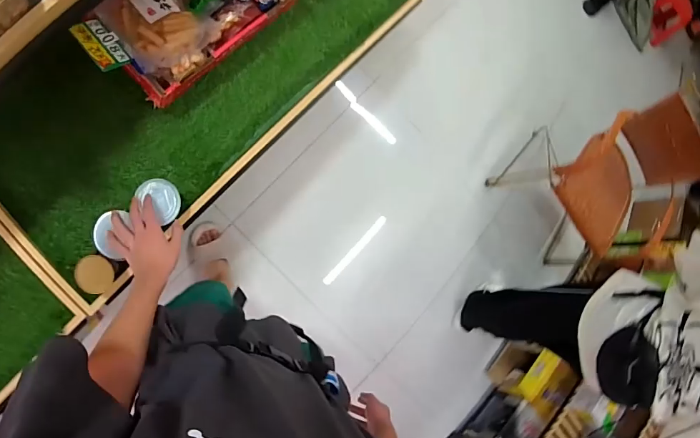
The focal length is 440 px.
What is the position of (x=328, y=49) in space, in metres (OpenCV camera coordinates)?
(-0.044, -0.413, 1.023)

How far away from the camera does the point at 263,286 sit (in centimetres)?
156.2

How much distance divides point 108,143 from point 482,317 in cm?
160.8

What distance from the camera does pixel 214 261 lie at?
1492 mm

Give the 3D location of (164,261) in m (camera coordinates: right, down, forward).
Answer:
(-0.284, 0.070, 0.638)

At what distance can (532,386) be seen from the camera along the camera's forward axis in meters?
1.731

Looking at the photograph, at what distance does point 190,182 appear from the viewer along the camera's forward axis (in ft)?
2.850

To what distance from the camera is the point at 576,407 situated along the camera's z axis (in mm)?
1607

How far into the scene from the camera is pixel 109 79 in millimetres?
766

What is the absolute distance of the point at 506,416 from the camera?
1770 millimetres

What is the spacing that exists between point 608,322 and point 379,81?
132.5 cm

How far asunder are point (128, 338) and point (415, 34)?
1.851 m

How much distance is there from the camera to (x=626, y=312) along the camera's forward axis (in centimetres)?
102.5

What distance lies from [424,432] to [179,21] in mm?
1968

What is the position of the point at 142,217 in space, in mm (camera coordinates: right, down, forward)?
(-346, 2, 681)

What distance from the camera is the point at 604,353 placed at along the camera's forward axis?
1.042 meters
